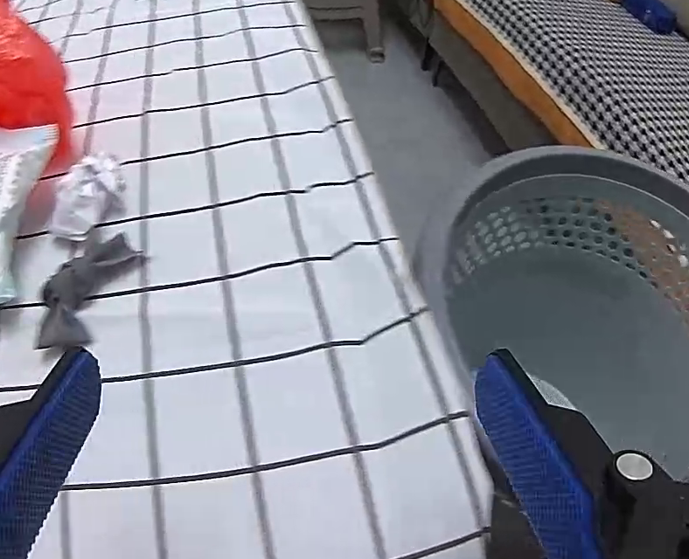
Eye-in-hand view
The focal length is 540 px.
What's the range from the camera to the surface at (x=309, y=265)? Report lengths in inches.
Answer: 10.0 in
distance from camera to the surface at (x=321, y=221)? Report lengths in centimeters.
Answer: 27.0 cm
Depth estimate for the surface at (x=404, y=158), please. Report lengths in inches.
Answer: 55.3 in
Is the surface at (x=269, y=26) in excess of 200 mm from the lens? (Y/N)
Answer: Y
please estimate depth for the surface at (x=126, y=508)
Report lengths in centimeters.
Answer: 18.2 cm
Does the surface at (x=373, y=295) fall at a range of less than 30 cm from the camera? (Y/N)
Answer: Y
